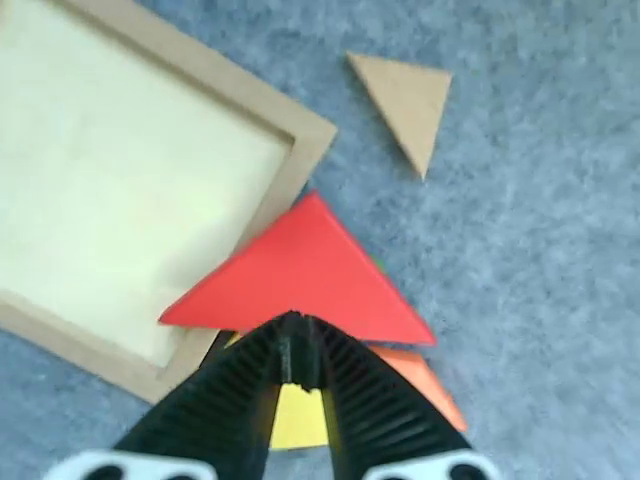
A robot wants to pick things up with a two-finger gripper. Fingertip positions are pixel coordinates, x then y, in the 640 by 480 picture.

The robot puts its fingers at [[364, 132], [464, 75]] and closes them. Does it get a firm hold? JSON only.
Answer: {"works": true}

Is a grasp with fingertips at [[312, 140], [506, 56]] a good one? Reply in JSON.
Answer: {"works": false, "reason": "blocked"}

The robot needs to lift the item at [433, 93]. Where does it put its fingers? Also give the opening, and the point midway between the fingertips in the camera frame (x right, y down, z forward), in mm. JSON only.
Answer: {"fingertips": [[311, 19], [476, 170]], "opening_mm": 72, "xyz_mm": [22, -46, 146]}

